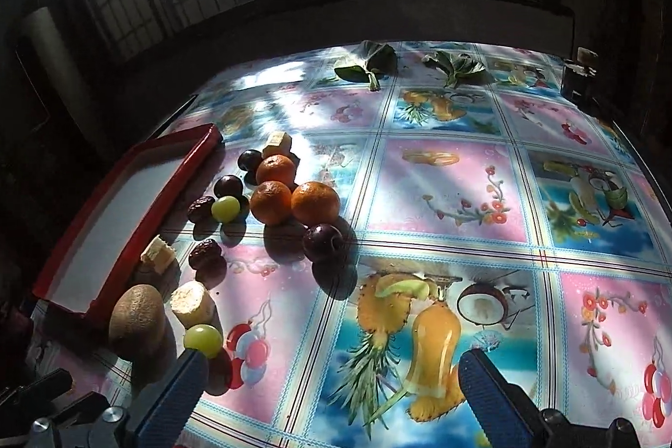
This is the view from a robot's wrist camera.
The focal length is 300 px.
the dark purple round fruit at (322, 241), width
Tell me briefly. Something like 3 cm.
In terms of depth, which comes first from the camera: the dark purple round fruit at (322, 241) or the red-rimmed tray? Tell me briefly. Looks like the dark purple round fruit.
Straight-line distance, the dark purple round fruit at (322, 241) to the red-rimmed tray at (85, 274)? Tell me briefly. Best guess: 30 cm.
